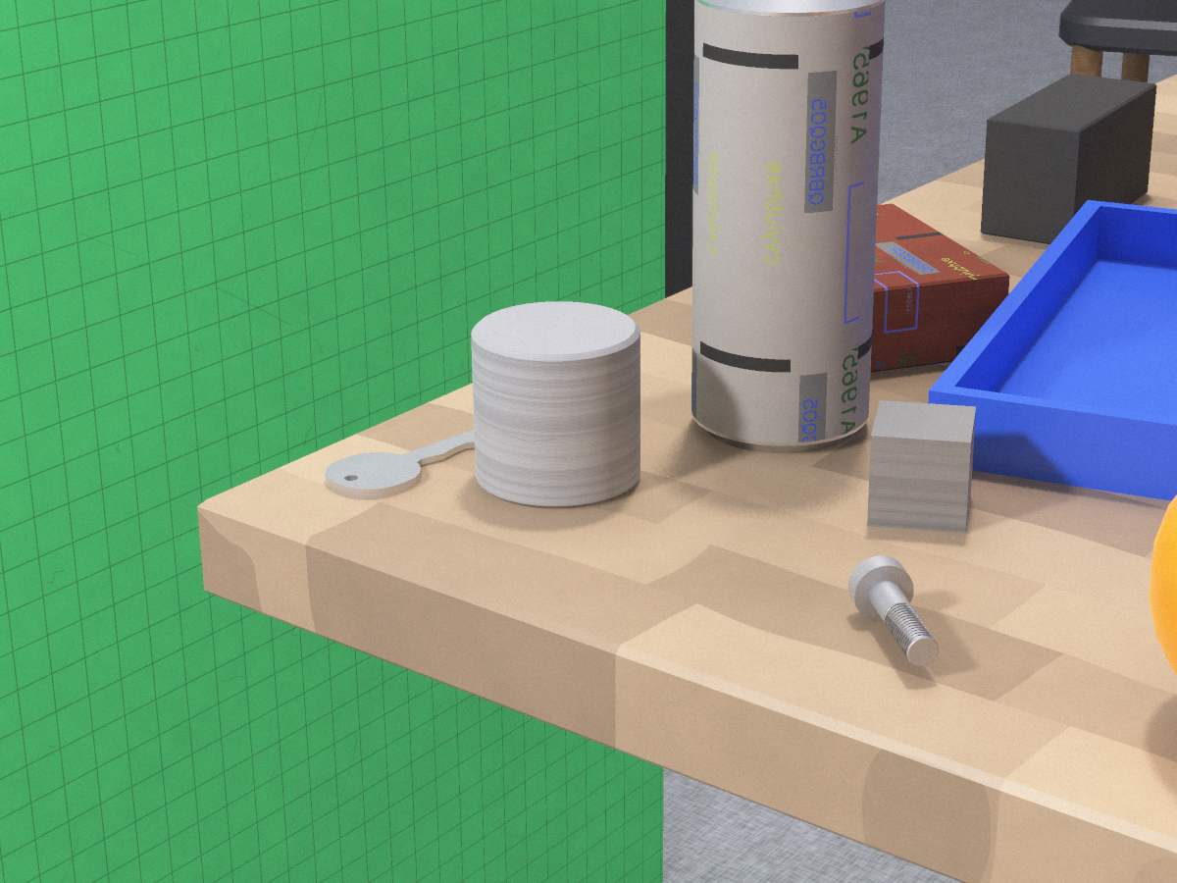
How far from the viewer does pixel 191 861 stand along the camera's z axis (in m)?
1.190

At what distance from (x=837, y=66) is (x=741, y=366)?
0.091 m

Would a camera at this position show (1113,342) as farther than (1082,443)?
Yes

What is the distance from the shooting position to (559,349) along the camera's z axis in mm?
614

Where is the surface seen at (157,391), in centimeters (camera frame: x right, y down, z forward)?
(-20.8, -2.4, 109.4)

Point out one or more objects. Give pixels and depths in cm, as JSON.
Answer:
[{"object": "cylinder", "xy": [556, 404], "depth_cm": 61.4}, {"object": "box", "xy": [1065, 154], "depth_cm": 83.1}]

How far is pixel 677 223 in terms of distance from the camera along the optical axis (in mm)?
2594

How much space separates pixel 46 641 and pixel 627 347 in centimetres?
54.0

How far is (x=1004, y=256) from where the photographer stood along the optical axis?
2.738 ft

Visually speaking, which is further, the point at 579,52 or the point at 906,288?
the point at 579,52

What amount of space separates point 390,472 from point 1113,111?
354mm

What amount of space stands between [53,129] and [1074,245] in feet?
1.539

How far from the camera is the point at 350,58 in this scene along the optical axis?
1.147m

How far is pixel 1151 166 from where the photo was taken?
94.6 centimetres

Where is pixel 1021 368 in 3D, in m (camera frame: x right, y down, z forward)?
(0.137, -0.023, 0.718)

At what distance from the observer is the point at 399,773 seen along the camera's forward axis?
131.5 cm

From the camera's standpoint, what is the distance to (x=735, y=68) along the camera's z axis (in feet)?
2.037

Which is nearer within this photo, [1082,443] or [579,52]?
[1082,443]
